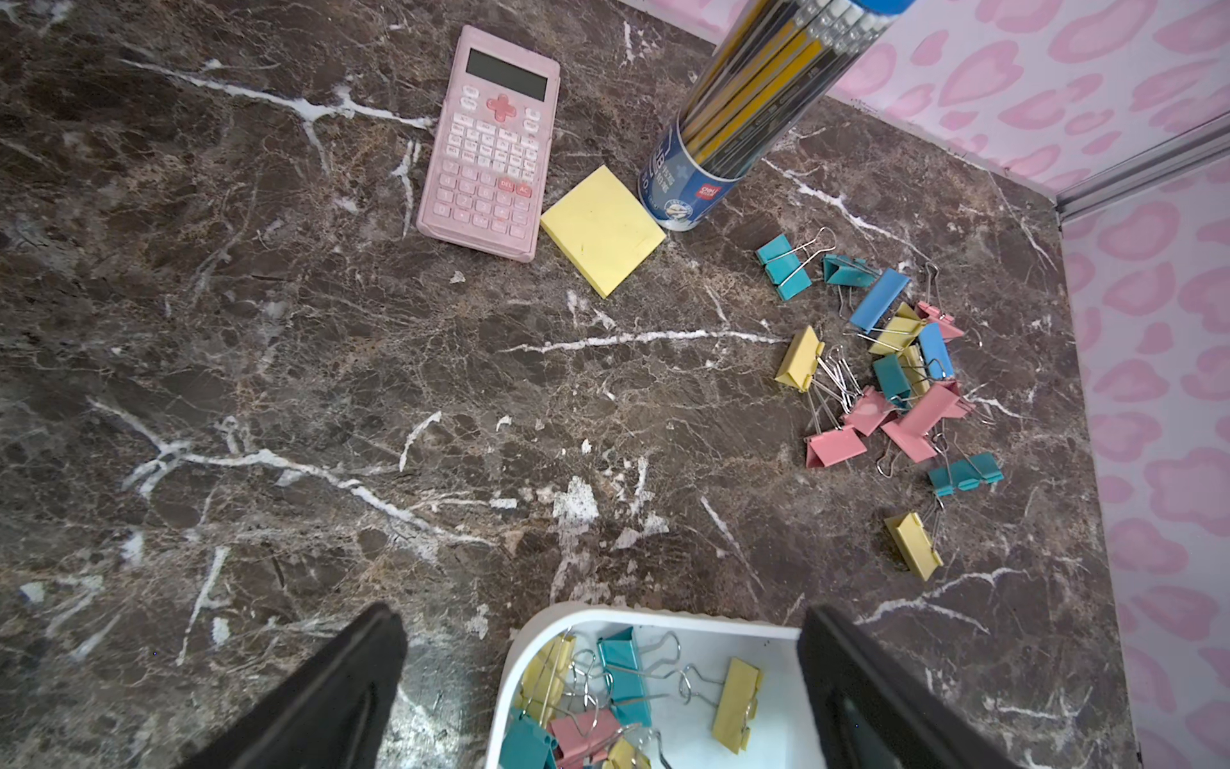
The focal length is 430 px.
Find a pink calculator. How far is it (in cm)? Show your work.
Position in the image: (480, 206)
Edges: (436, 130), (547, 155)
Size in the image = √((547 − 436)² + (155 − 130)²) = 114 px
Actual size ≈ 8.0 cm
Distance from the camera = focal length × actual size / size in the image = 430 × 8.0 / 114 = 30.2 cm
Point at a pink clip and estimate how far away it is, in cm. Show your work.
Position in the image: (830, 446)
Edges: (806, 456), (858, 437)
Size in the image = √((858 − 806)² + (456 − 437)²) = 55 px
Actual size ≈ 4.9 cm
Distance from the camera = focal length × actual size / size in the image = 430 × 4.9 / 55 = 38.3 cm
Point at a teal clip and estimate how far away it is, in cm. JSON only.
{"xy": [523, 743], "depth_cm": 24.0}
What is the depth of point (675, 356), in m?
0.353
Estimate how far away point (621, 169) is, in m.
0.368
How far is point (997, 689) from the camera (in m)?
0.401
